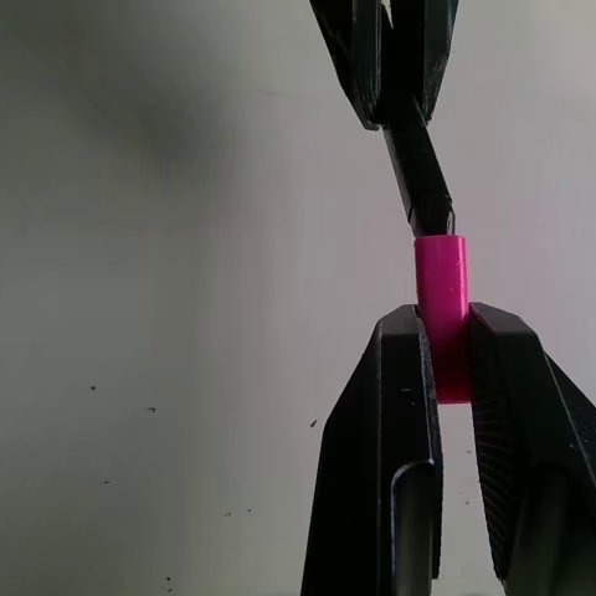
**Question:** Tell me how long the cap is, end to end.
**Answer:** Approx. 32 mm

